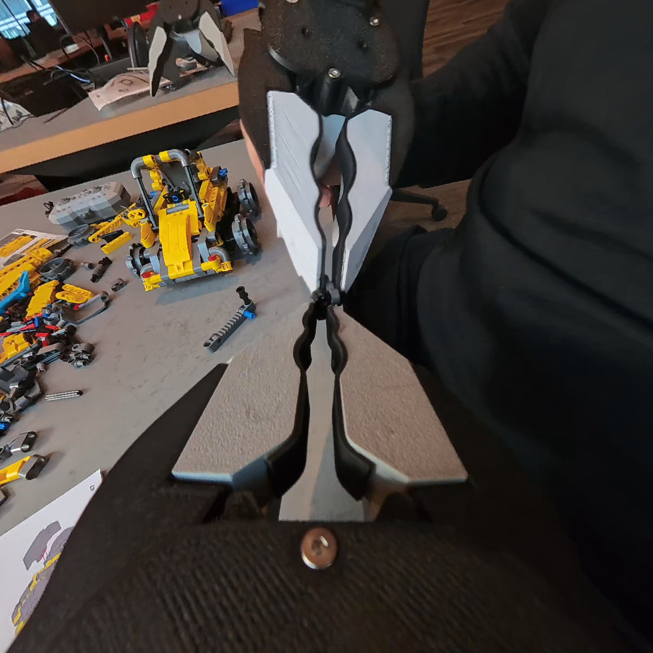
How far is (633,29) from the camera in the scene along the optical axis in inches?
5.36

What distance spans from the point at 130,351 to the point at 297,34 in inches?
9.91

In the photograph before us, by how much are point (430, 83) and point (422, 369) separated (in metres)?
0.331

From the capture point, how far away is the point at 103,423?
21.7cm

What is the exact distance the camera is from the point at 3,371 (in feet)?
0.814

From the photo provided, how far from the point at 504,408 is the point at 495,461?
127mm

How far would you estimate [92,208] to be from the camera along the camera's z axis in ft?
1.418

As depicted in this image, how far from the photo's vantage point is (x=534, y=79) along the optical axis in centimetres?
19.2

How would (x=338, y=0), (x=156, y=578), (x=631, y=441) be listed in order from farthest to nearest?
(x=338, y=0) → (x=631, y=441) → (x=156, y=578)

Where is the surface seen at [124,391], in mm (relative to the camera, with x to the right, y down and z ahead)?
(-158, 52, 233)

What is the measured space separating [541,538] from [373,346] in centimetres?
6.3

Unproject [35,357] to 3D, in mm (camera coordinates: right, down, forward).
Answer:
(-265, 30, 272)

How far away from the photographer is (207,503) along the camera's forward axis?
0.190 ft

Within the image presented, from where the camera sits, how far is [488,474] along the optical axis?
0.064m

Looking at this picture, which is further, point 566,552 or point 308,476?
point 308,476

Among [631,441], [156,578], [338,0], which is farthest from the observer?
[338,0]

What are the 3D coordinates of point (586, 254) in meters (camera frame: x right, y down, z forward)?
(0.117, -0.031, 0.140)

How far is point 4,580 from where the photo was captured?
0.524ft

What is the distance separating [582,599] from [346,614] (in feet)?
0.124

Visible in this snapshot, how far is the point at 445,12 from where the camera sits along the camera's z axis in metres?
4.138

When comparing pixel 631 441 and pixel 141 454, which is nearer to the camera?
pixel 141 454

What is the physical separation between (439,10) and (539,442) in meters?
6.084

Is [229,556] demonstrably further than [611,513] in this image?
No
